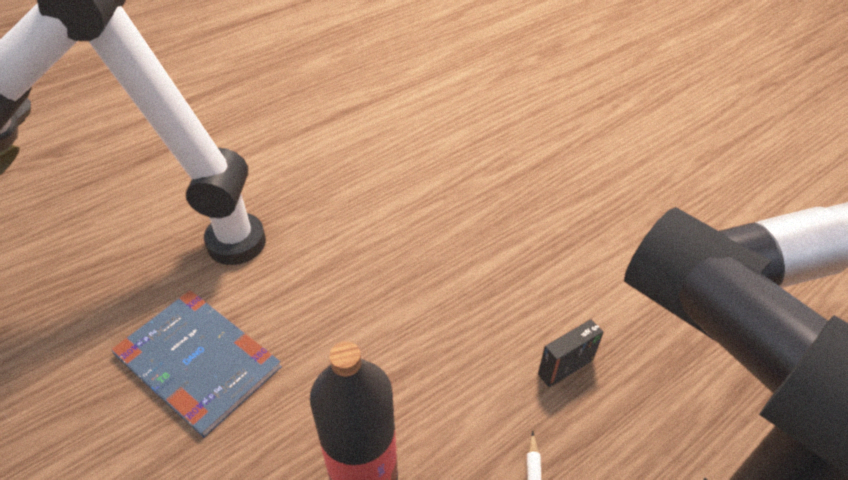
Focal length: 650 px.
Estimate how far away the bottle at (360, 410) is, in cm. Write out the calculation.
Physical size: about 8.3 cm
Opposite edges: (313, 414), (393, 408)
Size in the image = sqrt((393 - 313)^2 + (414 - 408)^2) = 80 px
Depth = focal length * physical size / size in the image = 650 * 8.3 / 80 = 67.4 cm
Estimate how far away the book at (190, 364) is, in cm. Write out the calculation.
Physical size: about 14.8 cm
Opposite edges: (160, 397), (230, 322)
Size in the image = sqrt((230 - 160)^2 + (397 - 322)^2) = 103 px
Depth = focal length * physical size / size in the image = 650 * 14.8 / 103 = 93.4 cm
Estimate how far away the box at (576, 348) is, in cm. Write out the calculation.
Physical size: about 11.0 cm
Opposite edges: (538, 371), (603, 332)
Size in the image = sqrt((603 - 538)^2 + (371 - 332)^2) = 76 px
Depth = focal length * physical size / size in the image = 650 * 11.0 / 76 = 94.1 cm
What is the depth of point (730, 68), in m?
1.527
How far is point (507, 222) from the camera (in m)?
1.185
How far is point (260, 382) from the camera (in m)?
0.954
